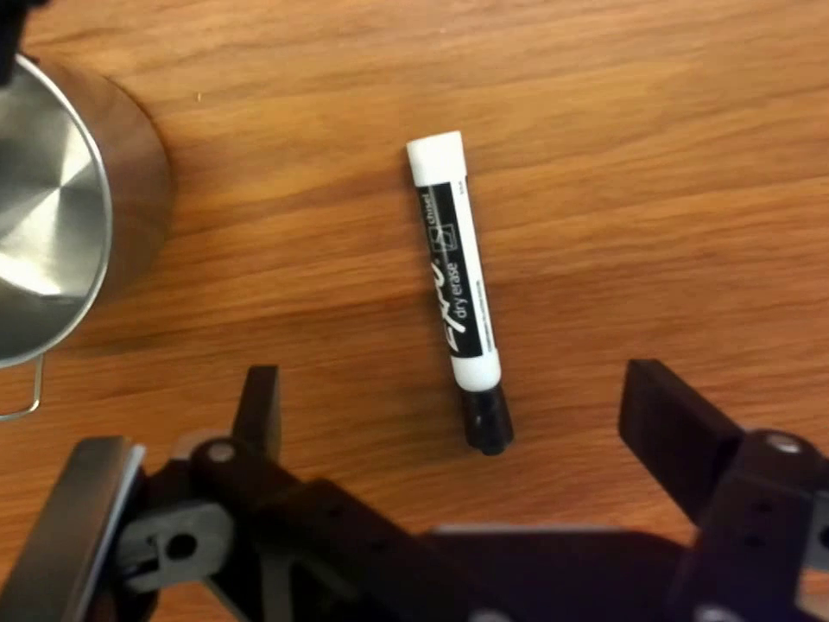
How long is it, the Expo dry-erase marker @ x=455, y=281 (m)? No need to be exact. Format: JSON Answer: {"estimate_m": 0.12}
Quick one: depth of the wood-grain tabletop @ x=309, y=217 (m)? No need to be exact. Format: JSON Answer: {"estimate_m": 0.24}
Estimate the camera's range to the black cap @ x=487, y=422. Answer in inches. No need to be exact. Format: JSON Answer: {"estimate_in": 9}
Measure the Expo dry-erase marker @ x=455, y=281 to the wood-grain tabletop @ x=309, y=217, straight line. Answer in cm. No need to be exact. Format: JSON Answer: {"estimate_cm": 6}
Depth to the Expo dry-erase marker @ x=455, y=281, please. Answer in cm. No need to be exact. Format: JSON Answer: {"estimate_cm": 22}
